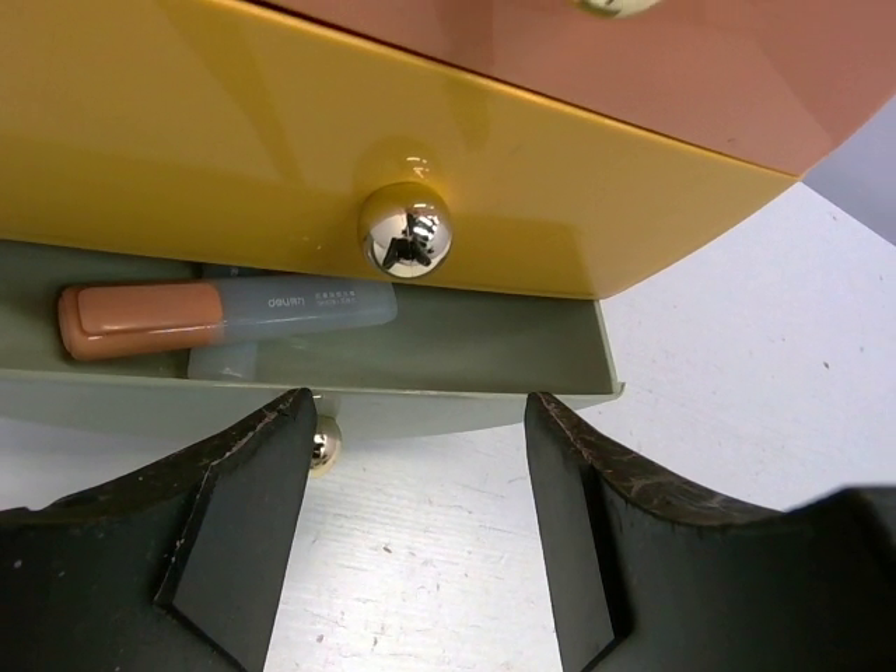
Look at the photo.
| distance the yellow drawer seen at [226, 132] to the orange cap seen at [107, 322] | 9.4 cm |
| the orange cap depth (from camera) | 16.0 cm |
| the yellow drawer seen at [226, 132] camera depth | 9.5 cm |
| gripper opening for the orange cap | 2.1 cm |
